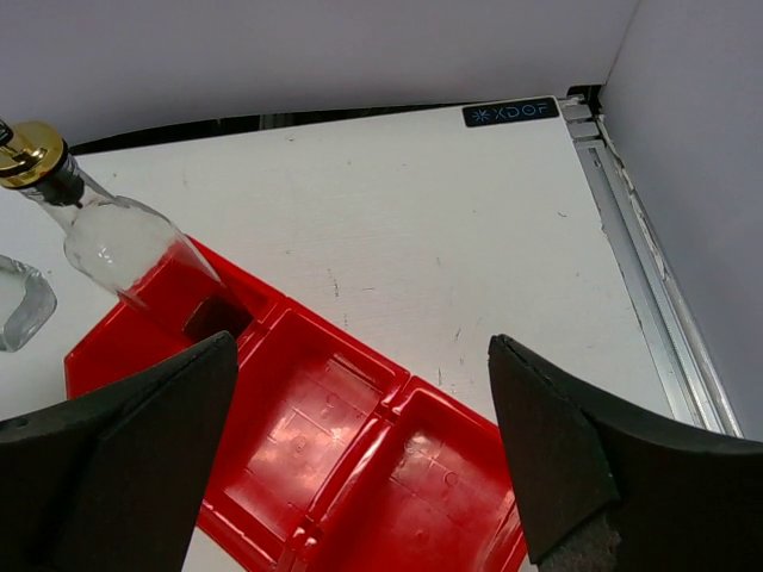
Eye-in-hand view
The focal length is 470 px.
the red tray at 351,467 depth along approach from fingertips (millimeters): 26
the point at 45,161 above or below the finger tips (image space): above
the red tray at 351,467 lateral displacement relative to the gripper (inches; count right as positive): -0.6
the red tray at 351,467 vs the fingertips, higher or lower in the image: lower
